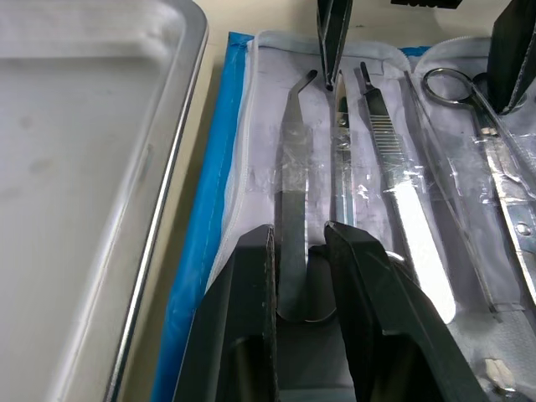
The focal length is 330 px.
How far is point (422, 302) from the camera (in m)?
0.06
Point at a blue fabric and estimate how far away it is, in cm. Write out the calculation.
Position in the image: (202, 242)
Edges: (190, 216), (221, 223)
Apparent size = √((221 - 190)² + (223 - 216)²) = 32 px
Real size ≈ 1.0 cm
Distance = focal length · real size / apparent size = 330 · 1.0 / 32 = 10.3 cm
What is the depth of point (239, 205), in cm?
11.0
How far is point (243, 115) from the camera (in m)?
0.13
